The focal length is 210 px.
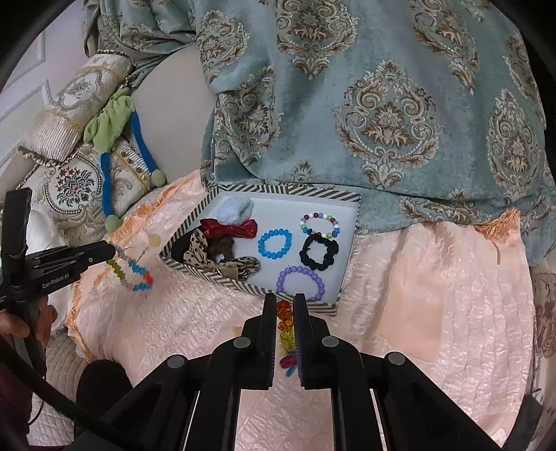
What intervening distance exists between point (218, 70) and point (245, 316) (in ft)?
1.747

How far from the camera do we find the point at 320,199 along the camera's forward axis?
0.406 m

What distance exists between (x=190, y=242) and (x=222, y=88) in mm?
352

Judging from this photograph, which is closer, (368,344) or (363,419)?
(363,419)

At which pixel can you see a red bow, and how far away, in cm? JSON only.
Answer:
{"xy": [229, 228], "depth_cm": 38.1}

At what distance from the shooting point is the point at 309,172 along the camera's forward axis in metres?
0.432

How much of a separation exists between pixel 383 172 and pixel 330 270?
0.222 m

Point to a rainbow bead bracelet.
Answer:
(285,330)

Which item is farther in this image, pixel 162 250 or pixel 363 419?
pixel 162 250

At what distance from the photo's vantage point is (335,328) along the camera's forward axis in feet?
0.817

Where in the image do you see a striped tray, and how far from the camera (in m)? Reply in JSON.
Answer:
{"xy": [295, 189], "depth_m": 0.413}

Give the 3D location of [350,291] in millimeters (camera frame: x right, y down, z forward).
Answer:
(97, 63, 280)

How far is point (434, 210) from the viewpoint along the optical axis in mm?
306

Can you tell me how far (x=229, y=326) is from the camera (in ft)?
0.904

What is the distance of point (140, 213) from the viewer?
543 millimetres

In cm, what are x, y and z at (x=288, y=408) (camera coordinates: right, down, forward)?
(0.9, 17.5, 18.3)

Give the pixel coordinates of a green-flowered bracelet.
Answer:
(134, 273)

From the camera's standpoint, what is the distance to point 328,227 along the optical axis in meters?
0.367

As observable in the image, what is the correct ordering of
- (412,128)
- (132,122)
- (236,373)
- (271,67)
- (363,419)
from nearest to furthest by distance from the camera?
(363,419), (236,373), (412,128), (271,67), (132,122)

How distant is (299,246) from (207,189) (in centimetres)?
31.8

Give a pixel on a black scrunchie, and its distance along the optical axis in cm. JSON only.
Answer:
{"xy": [319, 251], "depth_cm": 33.5}

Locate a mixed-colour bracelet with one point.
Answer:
[319, 224]

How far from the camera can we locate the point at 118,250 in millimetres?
213
